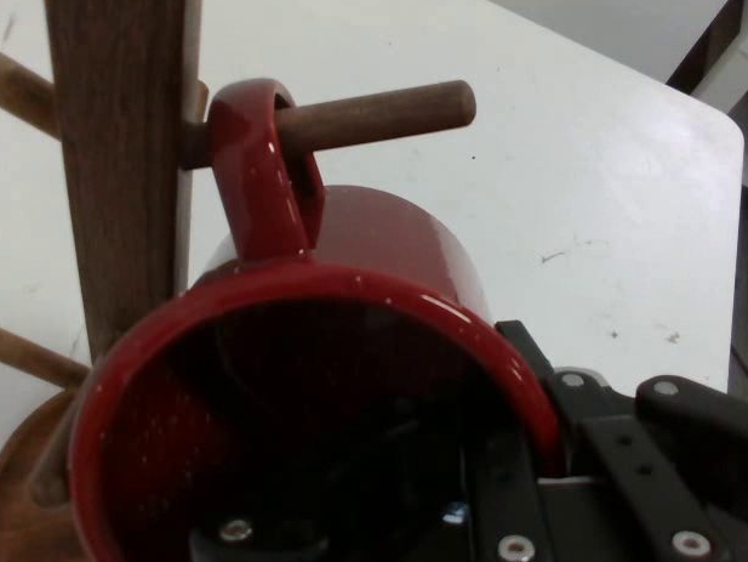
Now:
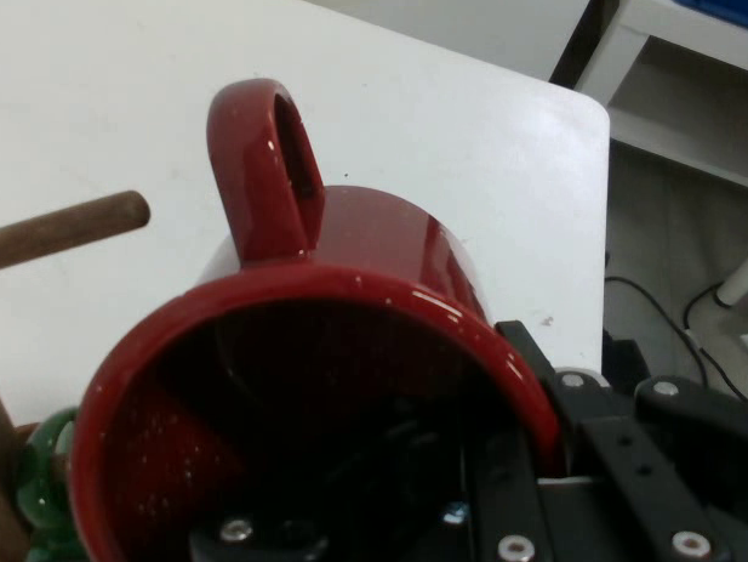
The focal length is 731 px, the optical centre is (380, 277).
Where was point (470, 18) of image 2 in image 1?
[586, 25]
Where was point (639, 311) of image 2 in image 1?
hidden
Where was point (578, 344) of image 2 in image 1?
[705, 364]
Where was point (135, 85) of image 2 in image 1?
[272, 38]
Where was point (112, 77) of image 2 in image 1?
[250, 26]
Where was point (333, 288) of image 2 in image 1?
moved
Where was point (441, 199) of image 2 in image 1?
[570, 195]
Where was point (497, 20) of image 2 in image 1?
[614, 29]
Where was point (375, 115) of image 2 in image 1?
[507, 101]
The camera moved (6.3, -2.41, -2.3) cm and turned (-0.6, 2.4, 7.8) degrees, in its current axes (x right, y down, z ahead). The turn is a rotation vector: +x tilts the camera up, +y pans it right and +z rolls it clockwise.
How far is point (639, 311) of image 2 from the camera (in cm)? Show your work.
Same point in image 1: hidden, so can't triangulate
Depth ≈ 128.1 cm
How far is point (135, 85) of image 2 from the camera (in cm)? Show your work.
Same point in image 1: (272, 38)
Lens distortion: small
Corrected for the turn = (272, 38) rotated by (0.6, -2.4, -7.8) degrees = (208, 47)
Parallax in x = 208 − 135 = 73 px
Pixels from centre = 208 − 380 = -172 px
Depth = (focal length × move right − pixels from centre × move ahead) / parallax = (731 × 6.3 − (-172) × (-2.3)) / 73 = (4605.3 − 395.6) / 73 = 4209.7 / 73 = 57.7 cm
